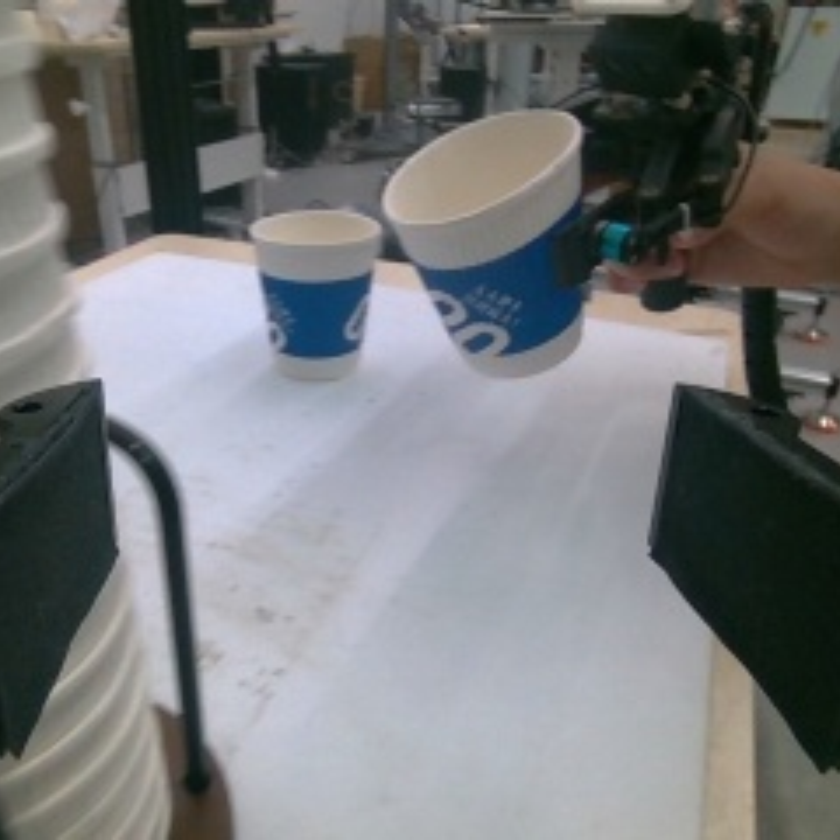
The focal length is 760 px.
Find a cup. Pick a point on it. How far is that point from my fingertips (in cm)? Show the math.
Where the fingertips would meet: pixel (385, 461), depth ≈ 11.2 cm
Cup: pixel (509, 292), depth ≈ 30.9 cm
Ahead = object depth − fingertip depth = 30.9 − 11.2 = 19.7 cm
Right of the fingertips ≈ 7.0 cm
Down from the fingertips ≈ -5.7 cm
Distance = √(ahead² + right² + down²) = √(19.7² + 7.0² + (-5.7)²) = 21.7 cm
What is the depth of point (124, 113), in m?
2.232
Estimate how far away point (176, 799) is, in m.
0.221
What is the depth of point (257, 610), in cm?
30.7
